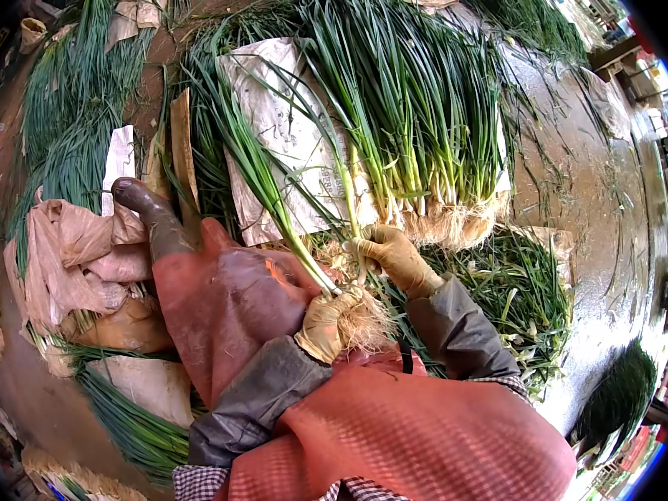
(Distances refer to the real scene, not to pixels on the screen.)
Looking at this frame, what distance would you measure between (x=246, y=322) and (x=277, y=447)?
0.631ft

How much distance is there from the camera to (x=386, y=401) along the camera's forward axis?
239 mm

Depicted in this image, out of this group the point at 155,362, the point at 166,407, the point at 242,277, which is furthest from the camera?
the point at 155,362

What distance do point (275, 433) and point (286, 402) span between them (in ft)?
0.164

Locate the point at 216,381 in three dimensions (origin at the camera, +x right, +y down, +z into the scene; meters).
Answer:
(-0.184, 0.210, 0.339)

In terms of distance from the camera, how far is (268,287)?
0.368 meters

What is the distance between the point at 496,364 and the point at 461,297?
0.389 ft

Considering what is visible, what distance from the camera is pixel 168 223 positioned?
561 mm

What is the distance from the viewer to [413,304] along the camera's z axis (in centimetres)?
35.2

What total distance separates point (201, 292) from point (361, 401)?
280mm

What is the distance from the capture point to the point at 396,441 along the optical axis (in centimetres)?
19.3

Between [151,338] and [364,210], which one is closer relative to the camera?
[364,210]

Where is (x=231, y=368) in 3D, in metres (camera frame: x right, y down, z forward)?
(-0.155, 0.182, 0.343)

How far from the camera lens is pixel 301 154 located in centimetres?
55.5

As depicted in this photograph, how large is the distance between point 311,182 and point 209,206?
0.270 metres

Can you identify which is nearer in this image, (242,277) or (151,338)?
(242,277)

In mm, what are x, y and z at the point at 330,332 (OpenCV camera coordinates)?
(-3, 112, 338)

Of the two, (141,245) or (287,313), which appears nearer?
(287,313)

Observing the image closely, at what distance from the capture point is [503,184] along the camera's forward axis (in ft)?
2.293

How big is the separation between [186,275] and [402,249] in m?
0.396

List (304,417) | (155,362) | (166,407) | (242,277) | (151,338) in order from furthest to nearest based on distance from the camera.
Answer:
(151,338) > (155,362) > (166,407) > (242,277) > (304,417)

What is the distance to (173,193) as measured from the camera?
69.3cm

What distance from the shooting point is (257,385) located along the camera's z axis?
29.9cm
